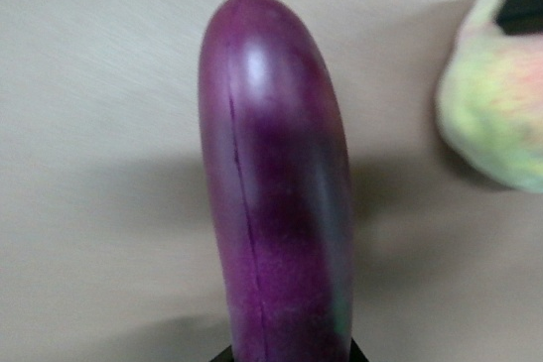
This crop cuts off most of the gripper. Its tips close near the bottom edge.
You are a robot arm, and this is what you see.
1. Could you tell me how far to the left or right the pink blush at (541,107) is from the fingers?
7.9 cm to the right, approximately.
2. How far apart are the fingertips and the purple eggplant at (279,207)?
Approximately 9.8 cm.
